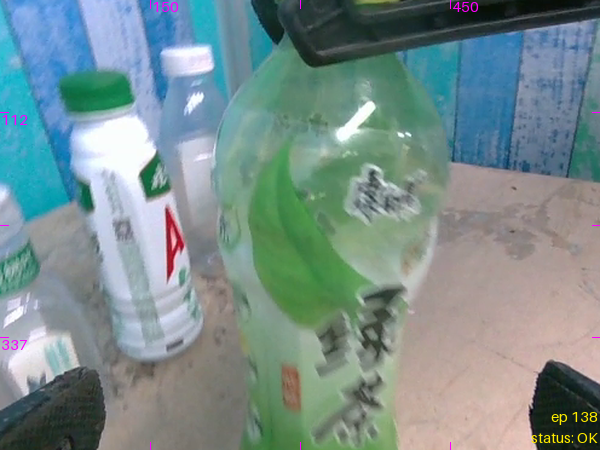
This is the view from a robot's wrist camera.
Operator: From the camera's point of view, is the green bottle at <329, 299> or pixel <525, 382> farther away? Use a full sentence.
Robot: Of pixel <525, 382> and the green bottle at <329, 299>, the one farther from the camera is pixel <525, 382>.
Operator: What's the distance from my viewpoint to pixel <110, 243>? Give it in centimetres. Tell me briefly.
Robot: The range from the camera to pixel <110, 243> is 30.3 centimeters.
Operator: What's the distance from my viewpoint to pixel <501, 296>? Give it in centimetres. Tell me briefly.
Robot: Pixel <501, 296> has a depth from the camera of 39.1 centimeters.
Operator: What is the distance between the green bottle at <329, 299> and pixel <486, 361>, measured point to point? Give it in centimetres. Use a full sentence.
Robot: Going straight from the green bottle at <329, 299> to pixel <486, 361> covers 25.6 centimeters.
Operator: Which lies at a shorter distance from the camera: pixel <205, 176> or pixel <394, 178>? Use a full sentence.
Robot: From the camera's viewpoint, the closer of pixel <205, 176> and pixel <394, 178> is pixel <394, 178>.
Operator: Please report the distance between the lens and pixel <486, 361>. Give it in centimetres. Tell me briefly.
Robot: Looking through the camera, pixel <486, 361> is about 33.0 centimeters away.
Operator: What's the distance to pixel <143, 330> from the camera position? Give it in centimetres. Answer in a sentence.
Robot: The distance from the camera to pixel <143, 330> comes out to 33.4 centimeters.
